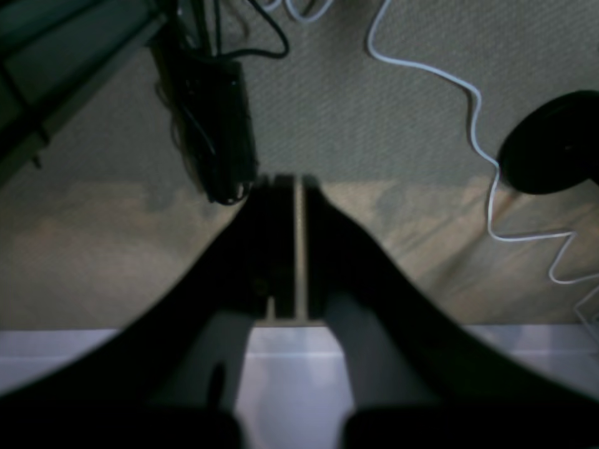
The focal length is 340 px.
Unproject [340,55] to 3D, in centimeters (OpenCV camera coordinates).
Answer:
(5.1, -20.7, 41.9)

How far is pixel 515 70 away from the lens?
43.7 centimetres

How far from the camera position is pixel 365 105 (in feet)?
1.51

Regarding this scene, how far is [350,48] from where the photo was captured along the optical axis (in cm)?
41.4

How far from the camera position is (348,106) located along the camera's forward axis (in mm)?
461

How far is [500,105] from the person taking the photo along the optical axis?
46.9 centimetres

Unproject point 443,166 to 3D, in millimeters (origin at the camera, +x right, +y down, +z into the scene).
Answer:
(222, -90, 528)

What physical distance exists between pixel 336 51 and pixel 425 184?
0.25m

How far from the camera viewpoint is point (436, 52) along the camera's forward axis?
0.42 metres

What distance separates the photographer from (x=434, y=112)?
0.47 meters

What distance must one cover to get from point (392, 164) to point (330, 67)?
0.17 meters

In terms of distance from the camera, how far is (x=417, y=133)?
1.610 feet
